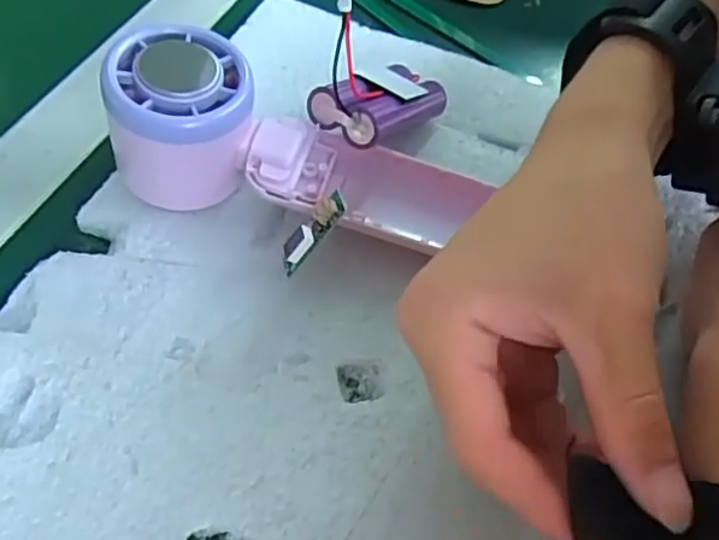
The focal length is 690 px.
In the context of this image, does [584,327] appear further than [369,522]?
No

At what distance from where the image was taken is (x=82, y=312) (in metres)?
0.262

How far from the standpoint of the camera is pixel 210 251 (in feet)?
0.930

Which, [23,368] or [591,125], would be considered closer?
[591,125]

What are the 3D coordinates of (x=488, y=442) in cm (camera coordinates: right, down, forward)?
(3.4, 4.5, 17.8)

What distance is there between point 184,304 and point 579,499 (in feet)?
0.537

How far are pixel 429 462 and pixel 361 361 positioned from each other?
4.7cm

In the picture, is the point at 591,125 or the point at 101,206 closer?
the point at 591,125

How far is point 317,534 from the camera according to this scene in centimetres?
22.5

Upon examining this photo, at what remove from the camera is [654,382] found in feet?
0.570

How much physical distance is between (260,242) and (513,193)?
0.398ft

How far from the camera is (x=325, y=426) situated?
24.7 cm

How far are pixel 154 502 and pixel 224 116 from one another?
0.138m

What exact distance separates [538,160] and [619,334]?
6.6cm

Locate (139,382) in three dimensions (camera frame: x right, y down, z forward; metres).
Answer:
(-0.080, 0.041, 0.251)

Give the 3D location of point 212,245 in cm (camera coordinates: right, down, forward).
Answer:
(-6.1, -1.0, 28.6)

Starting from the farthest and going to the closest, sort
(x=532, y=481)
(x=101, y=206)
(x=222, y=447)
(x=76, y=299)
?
(x=101, y=206) > (x=76, y=299) > (x=222, y=447) > (x=532, y=481)

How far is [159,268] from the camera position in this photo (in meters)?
0.276

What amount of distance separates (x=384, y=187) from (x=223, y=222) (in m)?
0.071

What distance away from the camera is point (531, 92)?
0.352 meters

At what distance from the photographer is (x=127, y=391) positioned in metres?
0.249

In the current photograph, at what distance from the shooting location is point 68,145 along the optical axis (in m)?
0.324

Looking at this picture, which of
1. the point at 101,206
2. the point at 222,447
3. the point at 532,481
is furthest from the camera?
the point at 101,206
